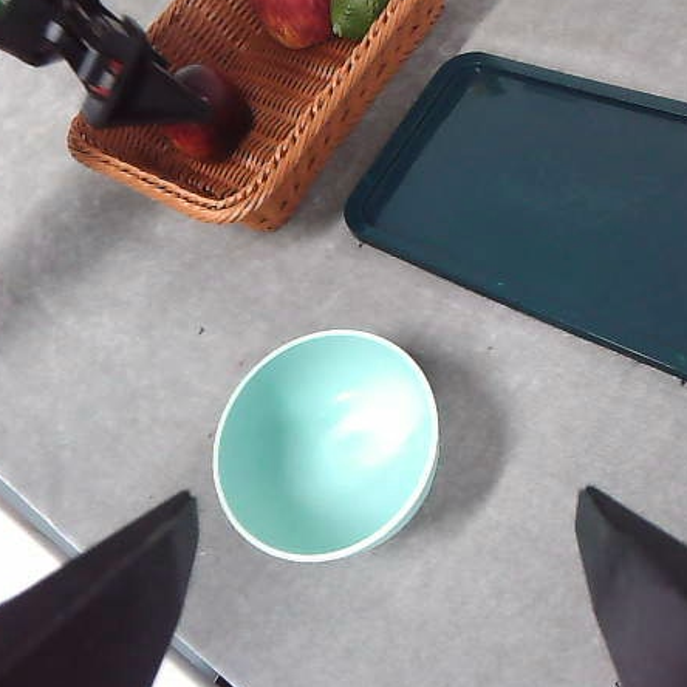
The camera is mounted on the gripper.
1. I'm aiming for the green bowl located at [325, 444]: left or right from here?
Left
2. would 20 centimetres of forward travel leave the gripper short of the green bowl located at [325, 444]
Yes
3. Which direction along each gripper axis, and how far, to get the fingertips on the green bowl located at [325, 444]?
Left: 3.6 centimetres, down: 12.9 centimetres, forward: 25.2 centimetres
